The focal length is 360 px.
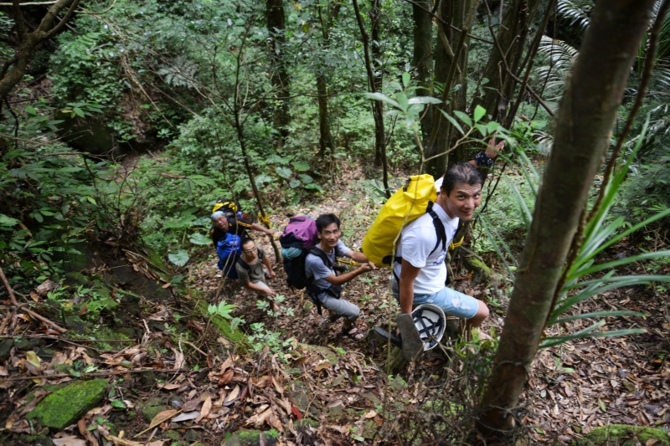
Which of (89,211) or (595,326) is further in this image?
(89,211)

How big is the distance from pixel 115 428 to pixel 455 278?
3.65 metres

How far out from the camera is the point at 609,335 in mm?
1440

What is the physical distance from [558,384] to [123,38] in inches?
271

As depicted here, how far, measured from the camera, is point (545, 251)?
122cm

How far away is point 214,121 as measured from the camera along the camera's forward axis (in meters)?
8.25

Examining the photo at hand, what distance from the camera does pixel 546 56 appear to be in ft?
22.7

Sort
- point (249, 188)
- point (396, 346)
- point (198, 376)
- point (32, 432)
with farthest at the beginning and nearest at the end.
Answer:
point (249, 188) → point (396, 346) → point (198, 376) → point (32, 432)

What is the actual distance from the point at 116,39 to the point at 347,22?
528cm

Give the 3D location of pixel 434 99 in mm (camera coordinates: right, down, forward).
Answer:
(420, -522, 1505)

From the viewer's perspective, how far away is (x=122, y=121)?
34.1 ft

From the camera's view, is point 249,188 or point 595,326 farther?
point 249,188

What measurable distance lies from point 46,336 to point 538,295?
3.34 m

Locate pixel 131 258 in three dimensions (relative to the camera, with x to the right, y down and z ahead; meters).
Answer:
(-2.70, 0.47, 4.71)

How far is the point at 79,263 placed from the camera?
406 centimetres

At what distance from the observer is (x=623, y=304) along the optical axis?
3756 millimetres

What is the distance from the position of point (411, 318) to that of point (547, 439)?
1199 mm

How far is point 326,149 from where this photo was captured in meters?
8.48

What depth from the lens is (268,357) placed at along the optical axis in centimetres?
313

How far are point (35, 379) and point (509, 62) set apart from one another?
15.8ft

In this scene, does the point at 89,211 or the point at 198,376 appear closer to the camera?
the point at 198,376

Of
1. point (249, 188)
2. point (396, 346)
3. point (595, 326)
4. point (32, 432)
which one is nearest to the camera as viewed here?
point (595, 326)

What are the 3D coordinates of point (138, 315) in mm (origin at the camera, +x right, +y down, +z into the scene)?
(-1935, 916, 3500)
